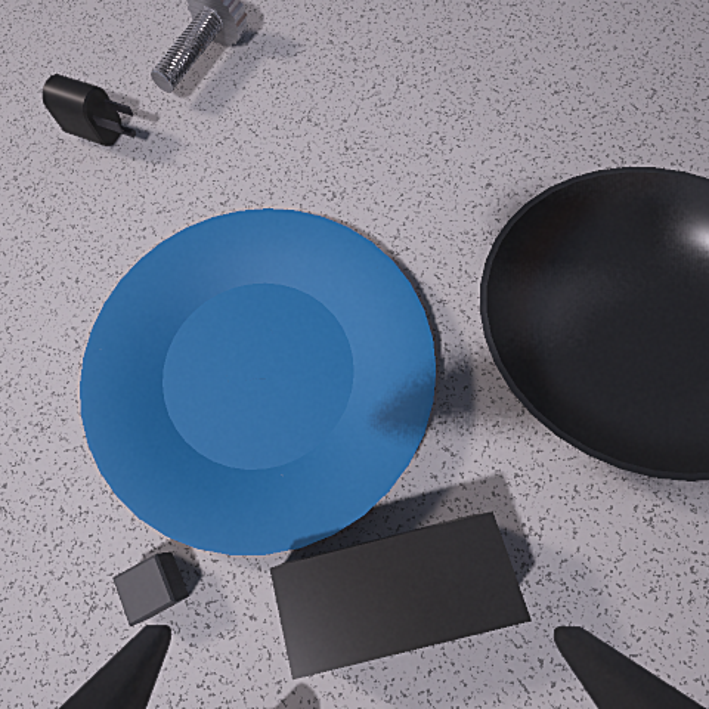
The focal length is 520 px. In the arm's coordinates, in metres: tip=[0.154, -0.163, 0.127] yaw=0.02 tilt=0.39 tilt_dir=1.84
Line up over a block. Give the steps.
Block: pixel (396, 594)
Where the gripper would land: (362, 583)
Error right in the picture ~ 0.013 m
Error up in the picture ~ -0.003 m
Picture right, in the arm's axes = (cos(yaw), sin(yaw)) = (cos(0.02), sin(0.02)) = (1.000, 0.020)
Picture up, in the arm's axes = (-sin(yaw), cos(yaw)) = (-0.020, 1.000)
Move = error right * picture right + error up * picture up = 0.013 * (1.000, 0.020) + (-0.003) * (-0.020, 1.000) = (0.013, -0.003) m
New position = tip + move = (0.154, -0.163) + (0.013, -0.003) = (0.167, -0.166) m
Distance to move = sqrt(0.013**2 + (-0.003)**2) = 0.013 m
Lined up to begin with (within 0.02 m)? 0.013 < 0.02, so yes
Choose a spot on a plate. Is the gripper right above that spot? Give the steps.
Plate: pixel (257, 381)
Where the gripper would land: (362, 583)
Error right in the picture ~ -0.047 m
Error up in the picture ~ 0.089 m
Picture right, in the arm's axes = (cos(yaw), sin(yaw)) = (cos(0.02), sin(0.02)) = (1.000, 0.020)
Picture up, in the arm's axes = (-sin(yaw), cos(yaw)) = (-0.020, 1.000)
Move = error right * picture right + error up * picture up = -0.047 * (1.000, 0.020) + 0.089 * (-0.020, 1.000) = (-0.049, 0.088) m
New position = tip + move = (0.154, -0.163) + (-0.049, 0.088) = (0.105, -0.075) m
Distance to move = sqrt((-0.049)**2 + 0.088**2) = 0.101 m
Lined up (within 0.02 m)? 0.101 >= 0.02, so no
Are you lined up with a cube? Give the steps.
Cube: pixel (149, 587)
Where the gripper would land: (362, 583)
Error right in the picture ~ -0.089 m
Error up in the picture ~ -0.003 m
Picture right, in the arm's axes = (cos(yaw), sin(yaw)) = (cos(0.02), sin(0.02)) = (1.000, 0.020)
Picture up, in the arm's axes = (-sin(yaw), cos(yaw)) = (-0.020, 1.000)
Move = error right * picture right + error up * picture up = -0.089 * (1.000, 0.020) + (-0.003) * (-0.020, 1.000) = (-0.089, -0.005) m
New position = tip + move = (0.154, -0.163) + (-0.089, -0.005) = (0.065, -0.168) m
Distance to move = sqrt((-0.089)**2 + (-0.005)**2) = 0.089 m
Lined up (within 0.02 m)? 0.089 >= 0.02, so no
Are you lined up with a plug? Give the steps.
Plug: pixel (84, 110)
Where the gripper would land: (362, 583)
Error right in the picture ~ -0.144 m
Error up in the picture ~ 0.244 m
Picture right, in the arm's axes = (cos(yaw), sin(yaw)) = (cos(0.02), sin(0.02)) = (1.000, 0.020)
Picture up, in the arm's axes = (-sin(yaw), cos(yaw)) = (-0.020, 1.000)
Move = error right * picture right + error up * picture up = -0.144 * (1.000, 0.020) + 0.244 * (-0.020, 1.000) = (-0.149, 0.241) m
New position = tip + move = (0.154, -0.163) + (-0.149, 0.241) = (0.005, 0.078) m
Distance to move = sqrt((-0.149)**2 + 0.241**2) = 0.283 m
Lined up (within 0.02 m)? 0.283 >= 0.02, so no
